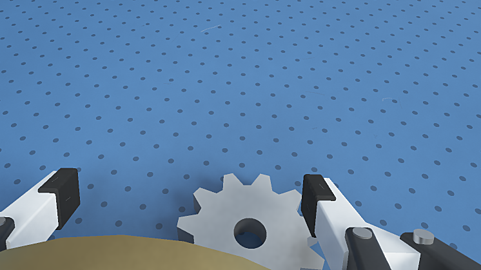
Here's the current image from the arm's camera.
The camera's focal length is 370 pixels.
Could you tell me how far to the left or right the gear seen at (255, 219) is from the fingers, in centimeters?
2.5 cm to the right
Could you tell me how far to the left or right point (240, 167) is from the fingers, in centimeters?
2.0 cm to the right
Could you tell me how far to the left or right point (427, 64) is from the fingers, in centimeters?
13.9 cm to the right
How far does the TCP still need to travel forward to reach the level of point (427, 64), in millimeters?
About 112 mm
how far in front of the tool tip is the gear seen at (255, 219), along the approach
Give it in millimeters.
About 6 mm
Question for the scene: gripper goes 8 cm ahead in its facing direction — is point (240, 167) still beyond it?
No
